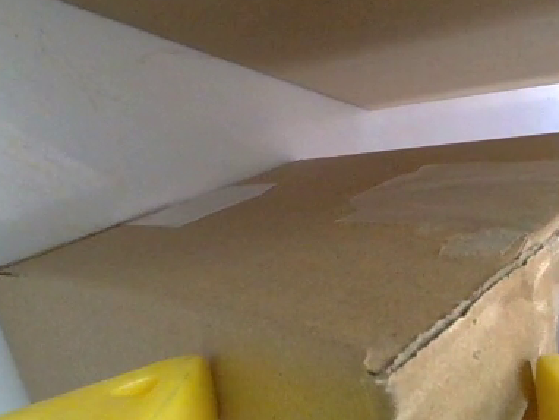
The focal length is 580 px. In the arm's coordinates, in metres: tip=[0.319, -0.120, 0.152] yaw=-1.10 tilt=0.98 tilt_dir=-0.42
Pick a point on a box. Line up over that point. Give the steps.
Box: pixel (369, 299)
Spot straight below the gripper: (369, 387)
Gap right in the image ~ -0.006 m
Gap up in the image ~ 0.015 m
Image right, in the arm's axes = (cos(yaw), sin(yaw)) = (cos(-1.10), sin(-1.10)) = (0.454, -0.891)
Image up, in the arm's axes = (-sin(yaw), cos(yaw)) = (0.891, 0.454)
Move = gap right * image right + gap up * image up = -0.006 * (0.454, -0.891) + 0.015 * (0.891, 0.454) = (0.011, 0.012) m
New position = tip + move = (0.319, -0.120) + (0.011, 0.012) = (0.330, -0.108) m
Length of the move = sqrt(0.011**2 + 0.012**2) = 0.016 m
Already lined up (within 0.02 m)? 0.016 < 0.02, so yes
